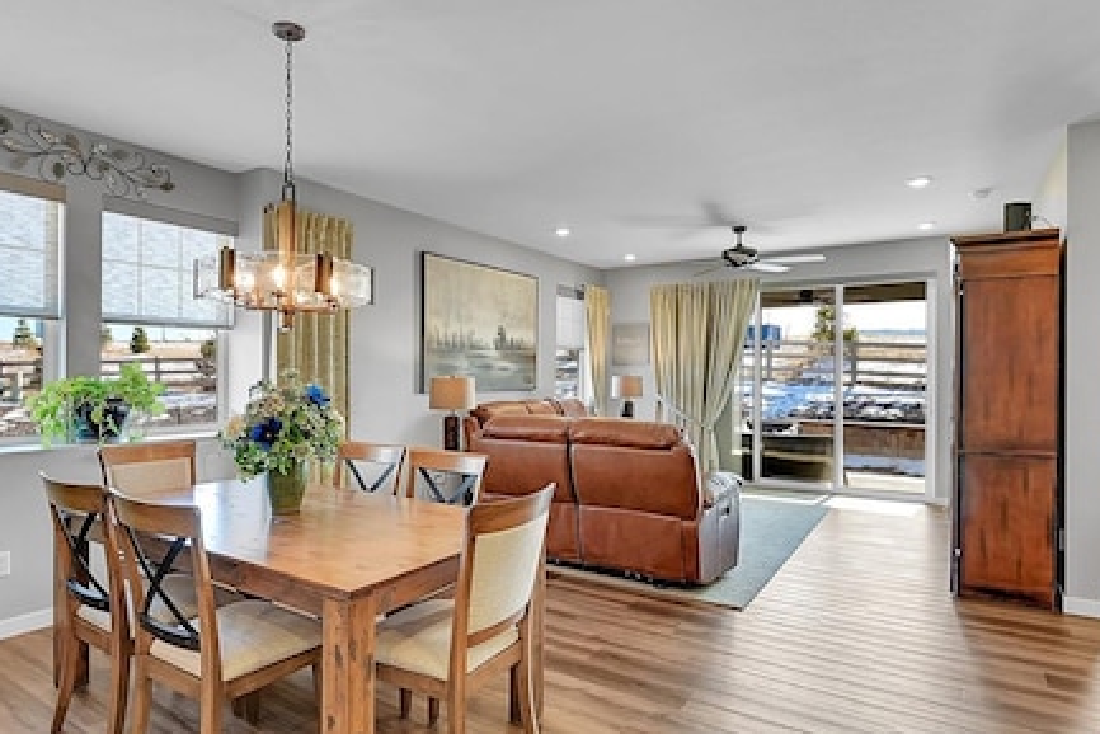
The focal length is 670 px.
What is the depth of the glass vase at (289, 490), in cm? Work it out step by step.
Edge pixels: (288, 467), (288, 516)
True span ≈ 18.3 cm
Span in pixels = 516 - 467 = 49 px
Depth = focal length × true span / span in pixels = 670 × 18.3 / 49 = 250.2 cm
